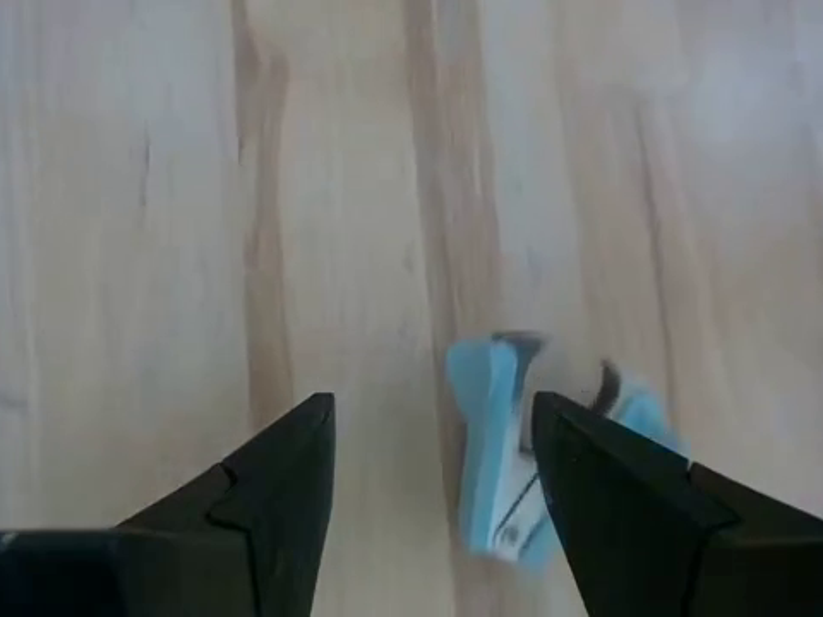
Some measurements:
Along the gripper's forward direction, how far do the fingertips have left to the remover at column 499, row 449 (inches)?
0.7 in
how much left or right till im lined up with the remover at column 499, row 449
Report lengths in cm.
1.8 cm to the right
